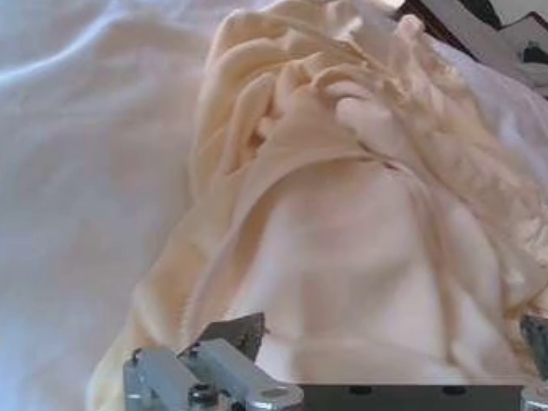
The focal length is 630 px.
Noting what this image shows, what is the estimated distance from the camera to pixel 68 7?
0.420 metres

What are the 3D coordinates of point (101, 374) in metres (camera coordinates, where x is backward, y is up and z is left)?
(-0.251, -0.063, 0.064)

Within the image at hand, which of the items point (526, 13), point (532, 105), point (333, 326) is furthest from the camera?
point (526, 13)

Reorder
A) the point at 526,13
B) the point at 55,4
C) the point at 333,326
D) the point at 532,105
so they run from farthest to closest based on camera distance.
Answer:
1. the point at 526,13
2. the point at 532,105
3. the point at 55,4
4. the point at 333,326

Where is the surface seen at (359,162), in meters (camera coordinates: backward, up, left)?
(-0.380, 0.026, -0.052)

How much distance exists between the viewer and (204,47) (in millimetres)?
475

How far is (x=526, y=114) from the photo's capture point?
0.988m

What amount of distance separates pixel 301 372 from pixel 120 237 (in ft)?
0.354

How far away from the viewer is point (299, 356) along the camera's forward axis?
0.891 feet

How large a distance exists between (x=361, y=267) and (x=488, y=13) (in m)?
4.237

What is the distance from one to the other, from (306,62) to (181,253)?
0.236 metres

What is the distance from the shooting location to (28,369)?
0.813 feet

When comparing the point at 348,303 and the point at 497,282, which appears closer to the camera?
the point at 348,303

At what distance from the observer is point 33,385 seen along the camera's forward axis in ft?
0.803

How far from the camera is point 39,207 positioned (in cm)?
30.1

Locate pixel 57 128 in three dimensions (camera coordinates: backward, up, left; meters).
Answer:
(-0.339, 0.040, 0.109)

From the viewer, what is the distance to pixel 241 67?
1.433ft

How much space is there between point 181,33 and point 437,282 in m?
0.271

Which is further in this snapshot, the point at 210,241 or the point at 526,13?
the point at 526,13

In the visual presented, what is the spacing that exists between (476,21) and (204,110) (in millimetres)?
3829

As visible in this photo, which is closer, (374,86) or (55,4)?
(55,4)

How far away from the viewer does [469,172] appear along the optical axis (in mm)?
497

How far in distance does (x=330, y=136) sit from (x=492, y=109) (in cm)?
55.3
